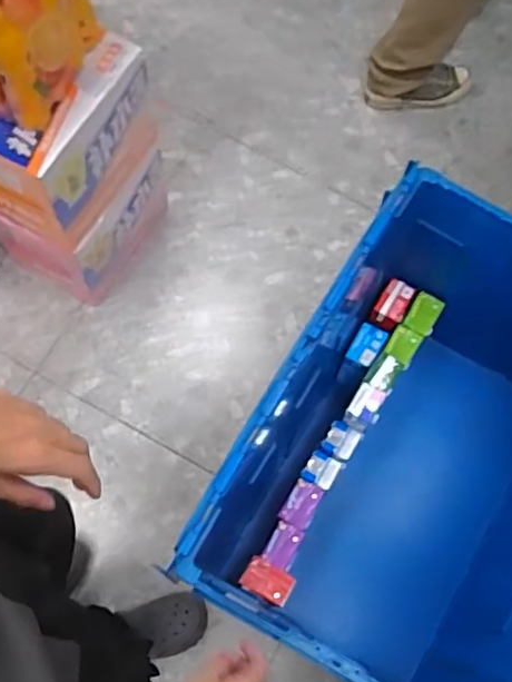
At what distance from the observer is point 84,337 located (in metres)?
1.592

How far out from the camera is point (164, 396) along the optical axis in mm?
1551

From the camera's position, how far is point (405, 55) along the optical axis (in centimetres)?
179.9

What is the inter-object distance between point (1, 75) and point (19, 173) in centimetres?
16.8

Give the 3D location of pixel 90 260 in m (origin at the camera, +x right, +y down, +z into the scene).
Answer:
(-0.359, -0.163, 1.466)

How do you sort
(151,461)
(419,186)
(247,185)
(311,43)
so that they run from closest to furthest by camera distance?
(419,186) < (151,461) < (247,185) < (311,43)

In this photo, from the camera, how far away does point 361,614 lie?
3.005 feet

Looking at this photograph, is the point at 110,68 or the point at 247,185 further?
the point at 247,185

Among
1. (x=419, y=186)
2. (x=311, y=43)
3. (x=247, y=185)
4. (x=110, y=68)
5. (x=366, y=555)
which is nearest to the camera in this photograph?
(x=419, y=186)

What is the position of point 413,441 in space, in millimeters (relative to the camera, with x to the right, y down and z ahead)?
(246, 160, 1009)

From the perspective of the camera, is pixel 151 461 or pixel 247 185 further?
pixel 247 185

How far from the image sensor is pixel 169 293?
165.6cm

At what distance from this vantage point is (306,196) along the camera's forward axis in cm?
181.4

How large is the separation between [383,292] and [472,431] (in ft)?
0.828

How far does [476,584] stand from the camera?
0.882 metres

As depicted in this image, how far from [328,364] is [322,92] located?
1203 millimetres

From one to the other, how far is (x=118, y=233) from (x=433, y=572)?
39.83 inches

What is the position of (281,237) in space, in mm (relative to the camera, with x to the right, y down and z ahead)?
(63, -250, 1750)

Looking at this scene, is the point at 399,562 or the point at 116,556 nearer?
the point at 399,562

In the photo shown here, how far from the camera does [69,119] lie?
128.2 cm

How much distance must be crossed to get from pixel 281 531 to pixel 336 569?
18.3 cm

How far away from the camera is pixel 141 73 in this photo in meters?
1.374

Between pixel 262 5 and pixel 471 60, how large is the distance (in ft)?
2.040
